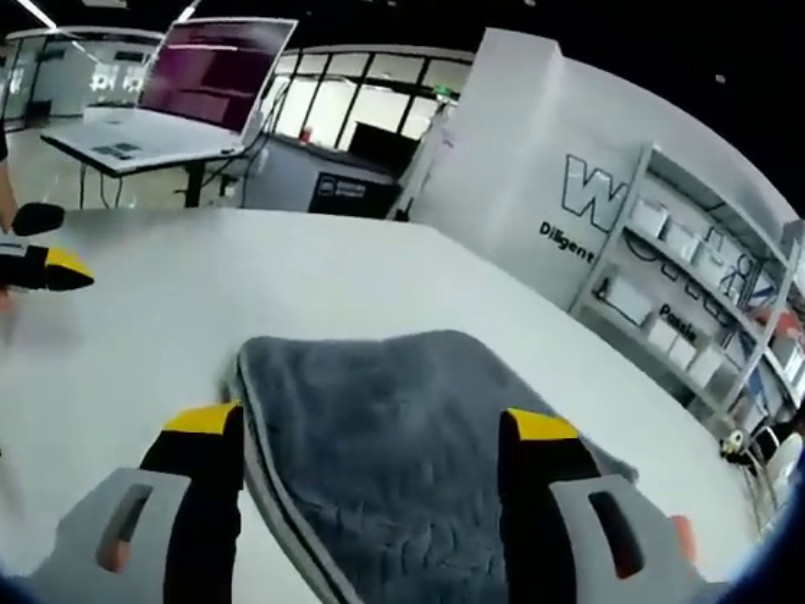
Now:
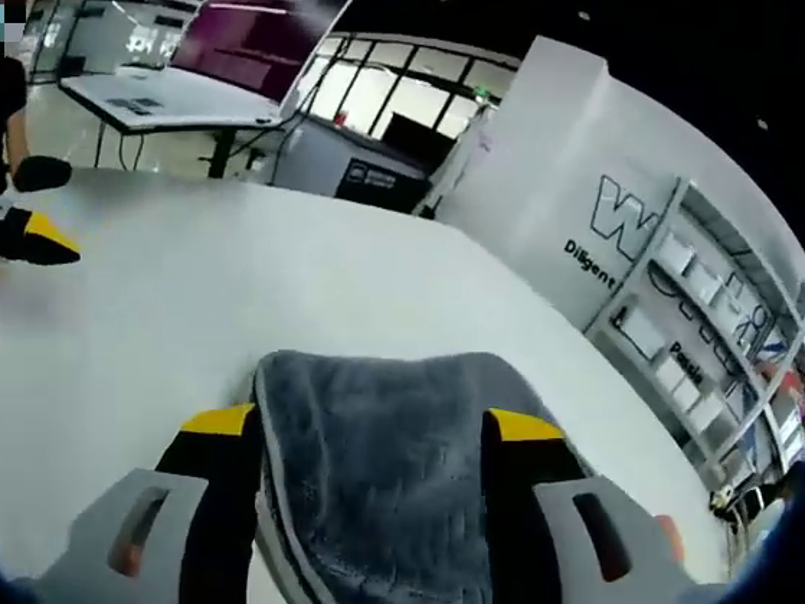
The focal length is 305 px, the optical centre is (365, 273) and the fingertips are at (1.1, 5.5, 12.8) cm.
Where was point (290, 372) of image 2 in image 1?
[268, 353]
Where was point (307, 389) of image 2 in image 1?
[283, 366]
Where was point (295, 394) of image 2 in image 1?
[273, 369]
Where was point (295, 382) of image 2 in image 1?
[273, 361]
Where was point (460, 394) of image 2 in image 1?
[424, 365]
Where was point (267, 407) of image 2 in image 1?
[248, 377]
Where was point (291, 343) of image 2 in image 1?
[268, 332]
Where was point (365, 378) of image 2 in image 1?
[335, 356]
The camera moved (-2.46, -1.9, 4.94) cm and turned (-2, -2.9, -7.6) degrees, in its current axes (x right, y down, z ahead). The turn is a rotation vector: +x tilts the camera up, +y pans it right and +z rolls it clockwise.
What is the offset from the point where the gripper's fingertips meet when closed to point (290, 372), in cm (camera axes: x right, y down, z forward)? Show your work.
In image 1: (268, 353)
Lens distortion: small
With the camera's turn undone = (268, 353) rotated by (2, 2.9, 7.6) degrees = (277, 328)
Shift in y = 328 − 372 = -44 px
Pixels from centre = 328 − 273 = 55 px
Depth = (focal length × move down − pixels from centre × move ahead) ÷ shift = (305 × (-1.9) − 55 × 4.94) ÷ (-44) = (-579.5 − 271.7) ÷ (-44) = -851.2 ÷ (-44) = 19.3 cm
Right of the camera ≈ -5.0 cm
Down from the camera ≈ 6.7 cm
From the fingertips = (right, down, depth) − fingertips = (-5.0, 6.7, 19.3) − (1.1, 5.5, 12.8) = (-6.1, 1.2, 6.5) cm
Between the fingers? no
